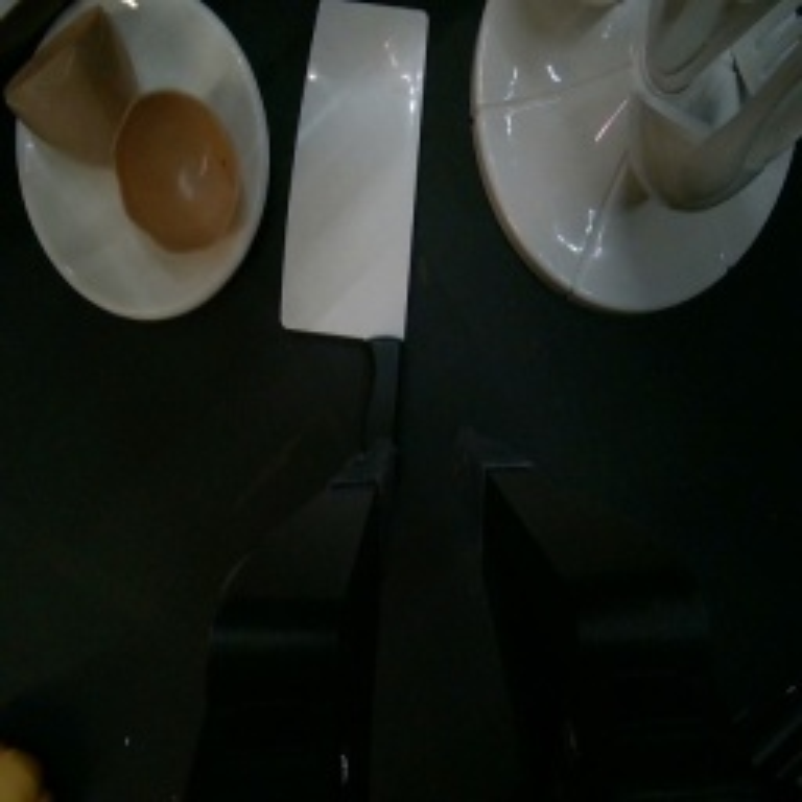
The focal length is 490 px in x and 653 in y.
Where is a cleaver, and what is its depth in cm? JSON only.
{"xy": [355, 170], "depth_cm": 20.7}
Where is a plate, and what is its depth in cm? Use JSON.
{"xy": [76, 214], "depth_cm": 19.7}
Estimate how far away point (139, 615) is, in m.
0.21
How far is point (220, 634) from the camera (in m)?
0.07
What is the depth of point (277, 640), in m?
0.07
